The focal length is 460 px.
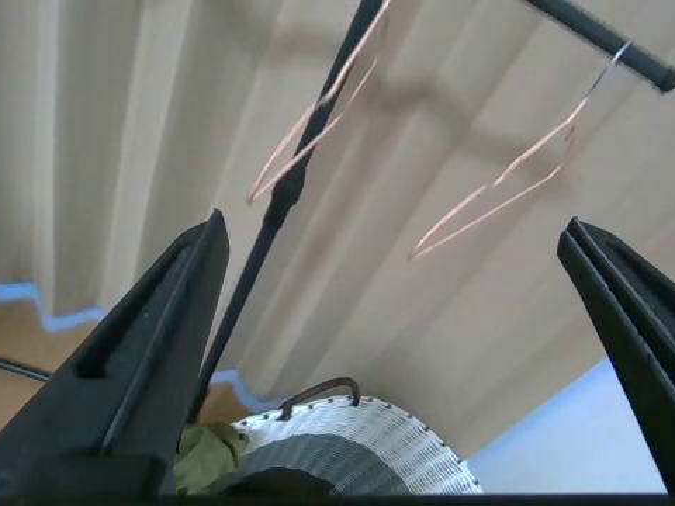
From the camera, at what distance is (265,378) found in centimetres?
116.2

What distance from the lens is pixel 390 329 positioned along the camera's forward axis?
1.006 meters

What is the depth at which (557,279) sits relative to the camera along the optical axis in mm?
852

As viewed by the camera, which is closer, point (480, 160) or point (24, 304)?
point (480, 160)

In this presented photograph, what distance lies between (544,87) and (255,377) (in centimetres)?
91.9

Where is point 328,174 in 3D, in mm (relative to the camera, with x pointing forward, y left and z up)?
(785, 13, 133)

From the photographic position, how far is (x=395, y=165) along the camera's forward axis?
75.1 cm

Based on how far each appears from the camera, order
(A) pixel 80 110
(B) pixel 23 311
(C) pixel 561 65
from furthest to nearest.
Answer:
(B) pixel 23 311
(A) pixel 80 110
(C) pixel 561 65

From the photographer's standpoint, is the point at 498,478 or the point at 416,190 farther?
the point at 498,478

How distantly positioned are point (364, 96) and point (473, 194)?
246 millimetres

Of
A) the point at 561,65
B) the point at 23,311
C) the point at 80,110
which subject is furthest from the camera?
the point at 23,311

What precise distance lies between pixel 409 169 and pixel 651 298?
2.088ft

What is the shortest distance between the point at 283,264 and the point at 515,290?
46.5 cm

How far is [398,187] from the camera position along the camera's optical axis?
0.776 meters

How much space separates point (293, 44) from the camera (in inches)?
26.67

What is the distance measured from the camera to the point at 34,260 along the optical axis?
3.583ft

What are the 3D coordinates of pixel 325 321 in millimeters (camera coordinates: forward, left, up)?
(1011, 23, -151)

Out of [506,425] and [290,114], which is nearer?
[290,114]

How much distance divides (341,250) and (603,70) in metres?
0.512

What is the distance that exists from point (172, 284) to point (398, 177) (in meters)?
0.649

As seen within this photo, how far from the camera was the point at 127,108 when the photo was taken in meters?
0.819

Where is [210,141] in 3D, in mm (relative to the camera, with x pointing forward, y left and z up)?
(817, 221, 196)

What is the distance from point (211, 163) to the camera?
85.3 cm
